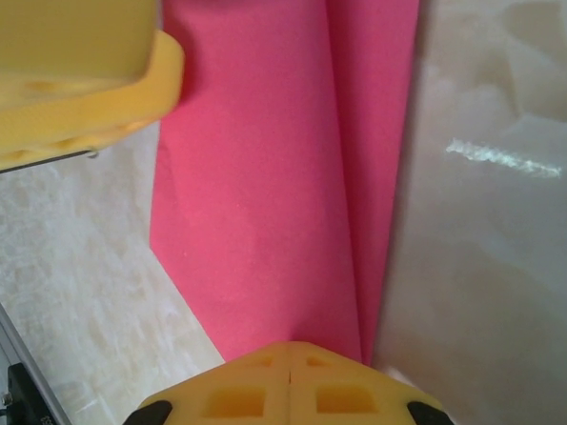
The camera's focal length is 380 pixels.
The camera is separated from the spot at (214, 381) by 7.0 cm.
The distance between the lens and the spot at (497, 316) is 7.8 cm.
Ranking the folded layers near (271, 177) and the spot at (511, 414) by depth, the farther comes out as the folded layers near (271, 177).
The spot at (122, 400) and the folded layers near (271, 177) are 17.7 cm apart.
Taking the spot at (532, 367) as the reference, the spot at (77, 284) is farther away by 15.9 cm.
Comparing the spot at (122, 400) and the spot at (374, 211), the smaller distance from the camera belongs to the spot at (374, 211).
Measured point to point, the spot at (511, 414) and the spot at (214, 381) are 6.3 cm apart.
